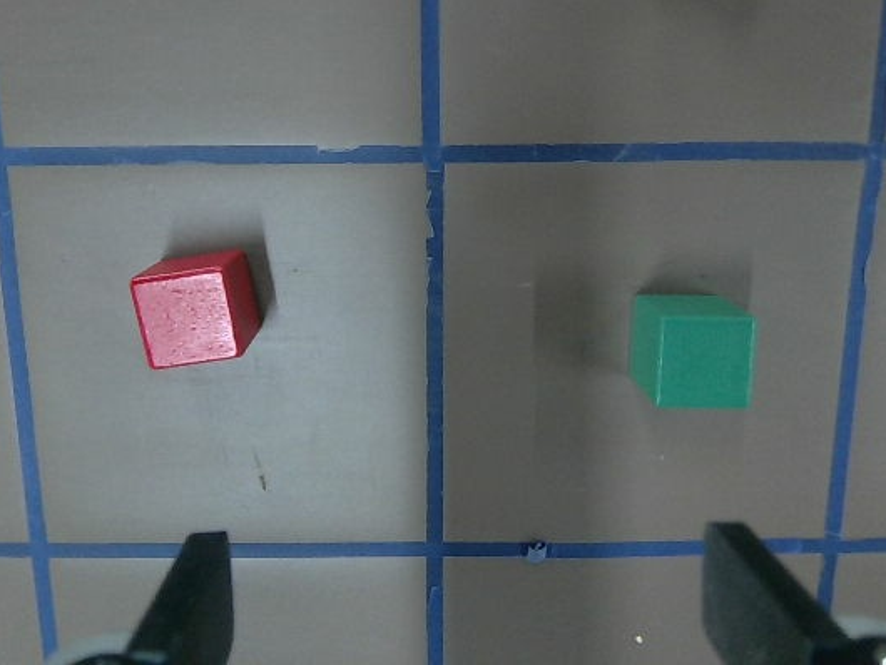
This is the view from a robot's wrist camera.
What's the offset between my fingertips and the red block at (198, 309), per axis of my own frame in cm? left: 11.6 / up: 1.0 / forward: 23.0
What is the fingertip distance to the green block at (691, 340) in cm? 27.0
